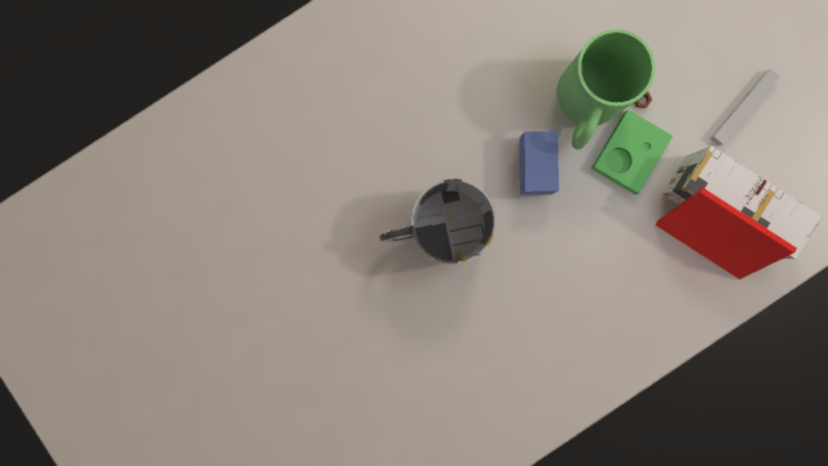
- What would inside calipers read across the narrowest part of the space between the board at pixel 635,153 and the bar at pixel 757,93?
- about 43 millimeters
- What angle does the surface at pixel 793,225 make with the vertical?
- about 90°
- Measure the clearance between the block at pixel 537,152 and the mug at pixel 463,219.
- about 40 millimeters
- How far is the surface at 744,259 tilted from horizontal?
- about 70°
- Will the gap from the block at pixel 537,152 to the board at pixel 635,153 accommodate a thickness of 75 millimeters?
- no
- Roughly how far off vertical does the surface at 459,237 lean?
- about 90°
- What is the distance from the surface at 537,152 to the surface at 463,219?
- about 103 millimeters
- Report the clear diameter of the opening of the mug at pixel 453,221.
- about 76 millimeters
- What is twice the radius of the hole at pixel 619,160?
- about 27 millimeters
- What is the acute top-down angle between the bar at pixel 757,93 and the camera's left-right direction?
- about 50°
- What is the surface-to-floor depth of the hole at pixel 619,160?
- about 8 millimeters
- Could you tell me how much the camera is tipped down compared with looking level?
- about 88°
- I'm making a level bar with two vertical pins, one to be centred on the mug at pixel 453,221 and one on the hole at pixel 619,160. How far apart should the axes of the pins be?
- about 185 millimeters
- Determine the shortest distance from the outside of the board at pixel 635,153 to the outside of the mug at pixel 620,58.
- about 6 millimeters
